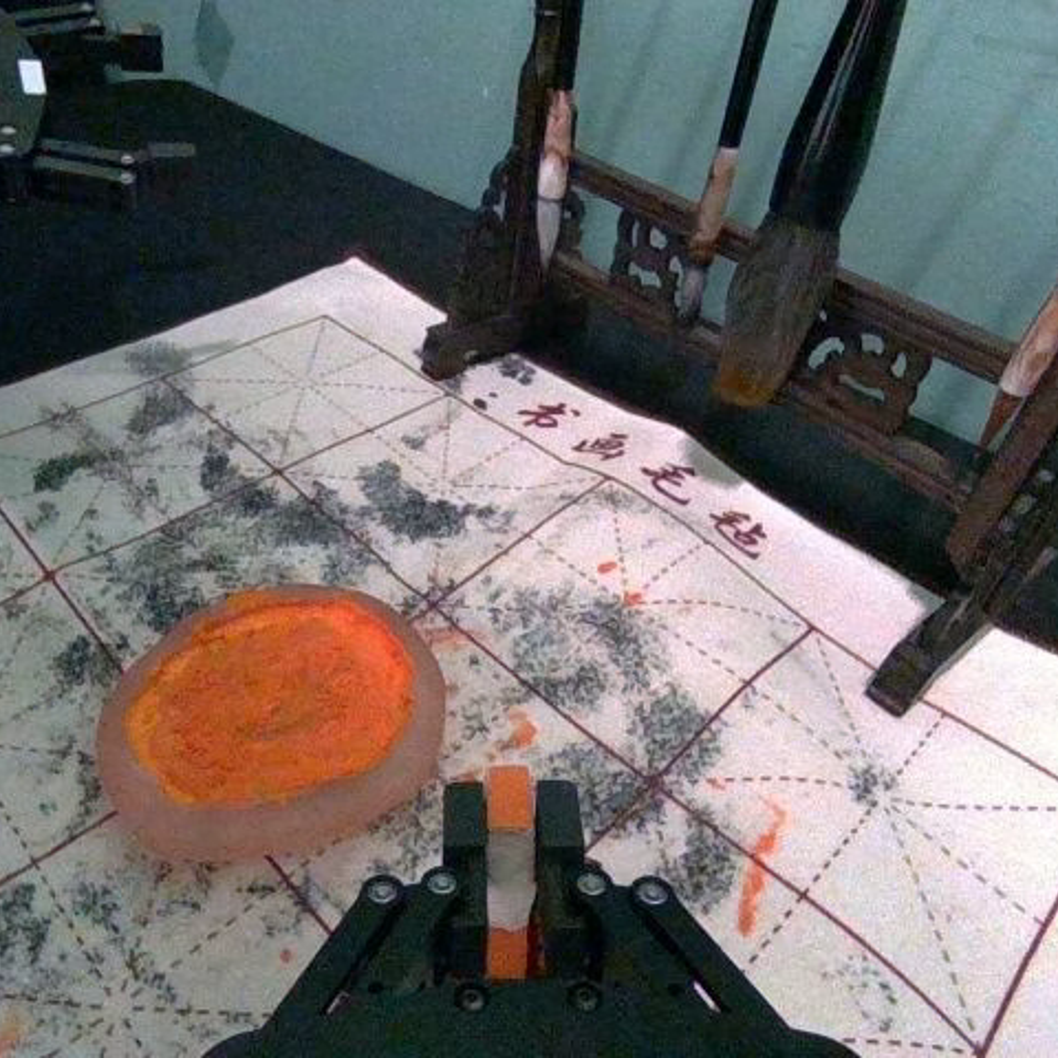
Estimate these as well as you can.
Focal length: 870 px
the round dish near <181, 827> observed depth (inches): 9.2
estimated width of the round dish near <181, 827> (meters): 0.102
